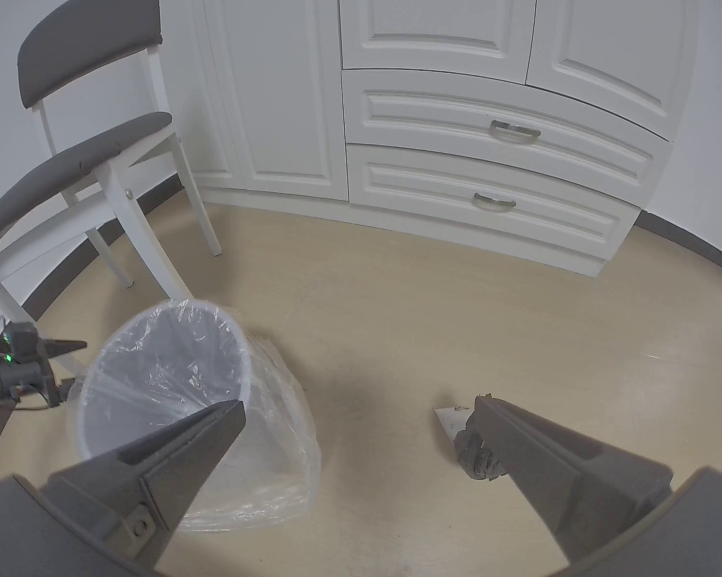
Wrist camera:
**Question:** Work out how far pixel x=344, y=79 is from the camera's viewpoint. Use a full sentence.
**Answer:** Relative to the camera, pixel x=344, y=79 sits at a depth of 18.6 inches.

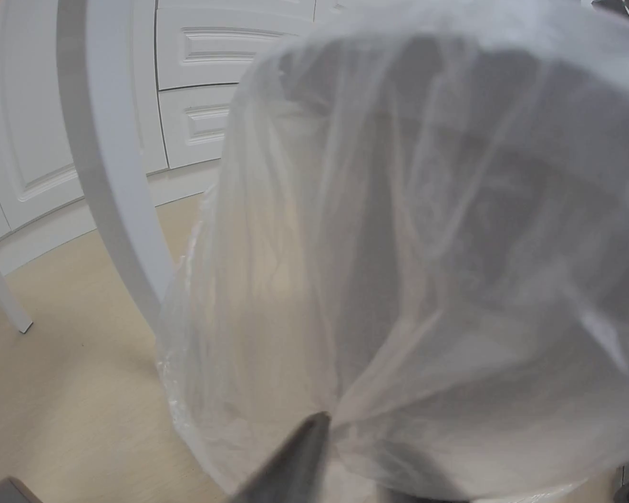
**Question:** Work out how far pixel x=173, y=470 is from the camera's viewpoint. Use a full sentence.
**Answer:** Relative to the camera, pixel x=173, y=470 sits at a depth of 5.7 inches.

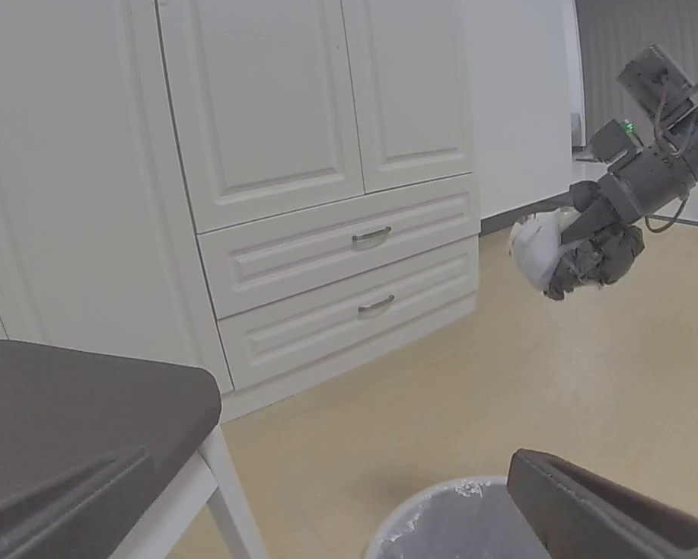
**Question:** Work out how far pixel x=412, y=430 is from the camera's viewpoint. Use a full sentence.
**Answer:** Relative to the camera, pixel x=412, y=430 sits at a depth of 31.4 inches.

